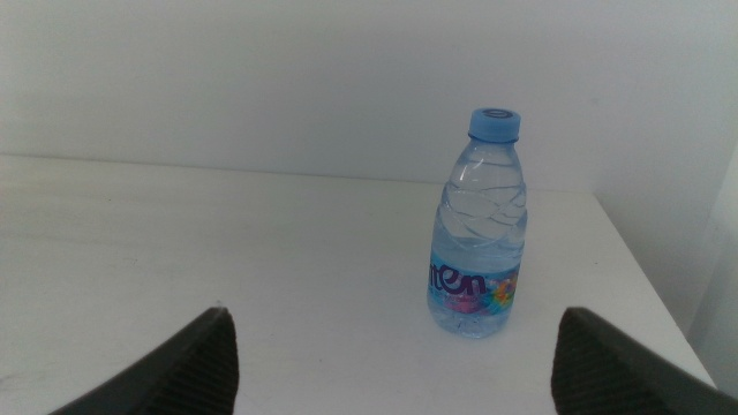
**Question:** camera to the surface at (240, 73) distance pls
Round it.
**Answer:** roughly 24 in

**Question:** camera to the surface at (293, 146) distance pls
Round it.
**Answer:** roughly 26 in

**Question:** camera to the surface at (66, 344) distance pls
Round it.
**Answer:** roughly 14 in

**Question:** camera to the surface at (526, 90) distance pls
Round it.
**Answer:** roughly 23 in

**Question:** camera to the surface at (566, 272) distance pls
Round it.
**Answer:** roughly 19 in

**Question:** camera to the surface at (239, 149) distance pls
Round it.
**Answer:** roughly 26 in

